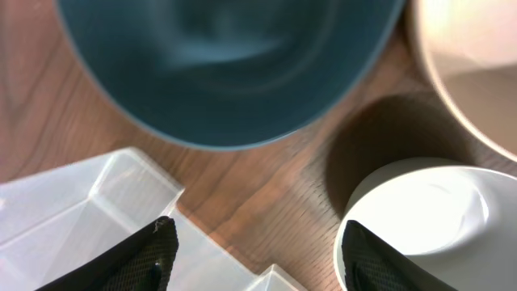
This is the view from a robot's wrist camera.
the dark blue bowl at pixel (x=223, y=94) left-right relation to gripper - Left
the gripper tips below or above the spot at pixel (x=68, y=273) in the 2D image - Above
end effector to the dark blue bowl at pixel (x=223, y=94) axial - 11 cm
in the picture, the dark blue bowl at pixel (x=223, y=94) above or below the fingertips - Above
